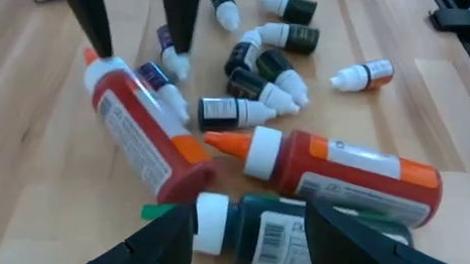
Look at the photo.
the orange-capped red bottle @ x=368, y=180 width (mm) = 29
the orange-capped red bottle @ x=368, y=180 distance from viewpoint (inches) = 6
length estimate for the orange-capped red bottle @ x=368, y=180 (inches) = 5
